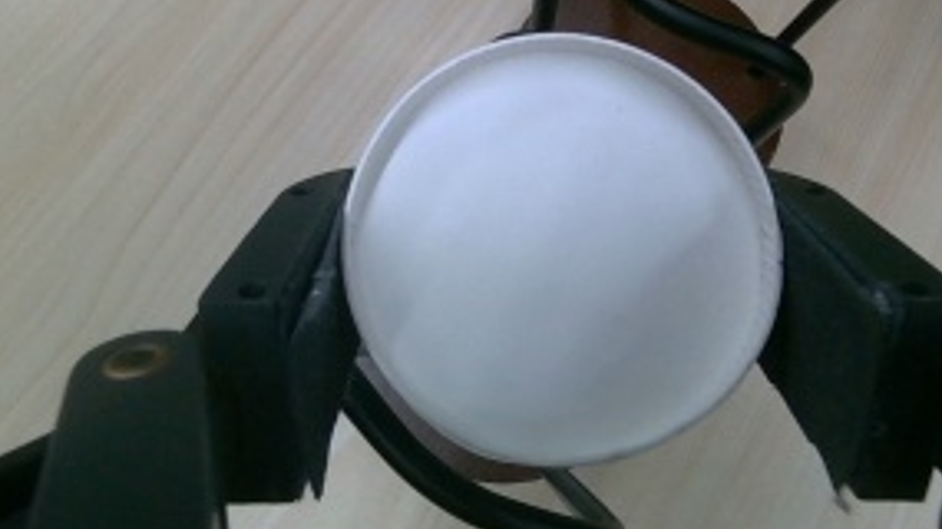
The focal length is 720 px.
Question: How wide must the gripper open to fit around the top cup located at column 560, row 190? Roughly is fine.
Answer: About 0.05m.

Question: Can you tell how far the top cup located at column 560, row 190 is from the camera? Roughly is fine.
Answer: About 0.08m.

